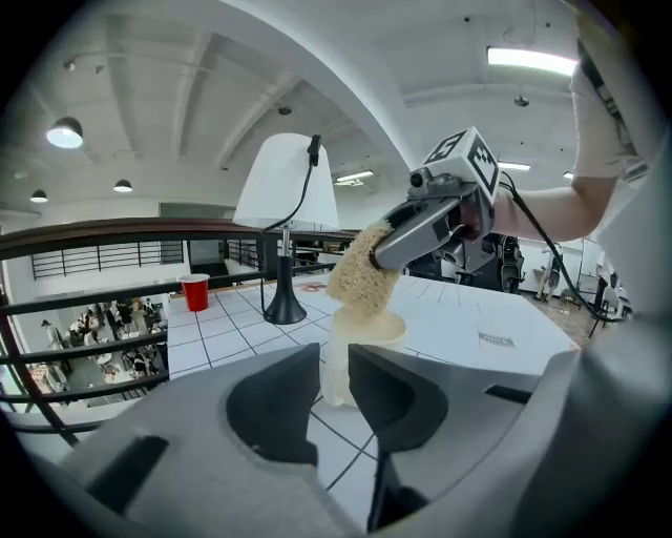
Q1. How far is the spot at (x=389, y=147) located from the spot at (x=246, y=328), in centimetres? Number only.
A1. 221.6

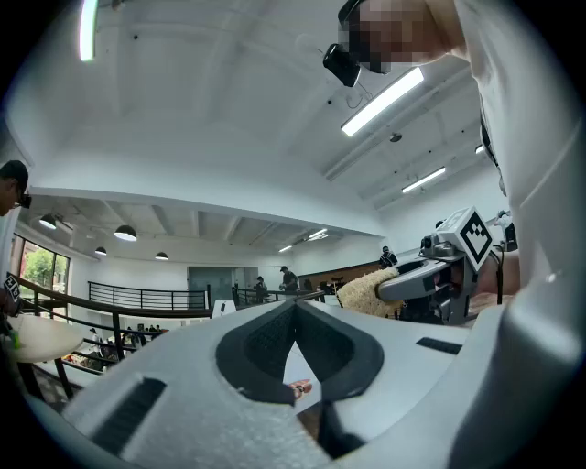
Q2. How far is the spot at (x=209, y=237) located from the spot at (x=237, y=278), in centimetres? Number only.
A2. 234.0

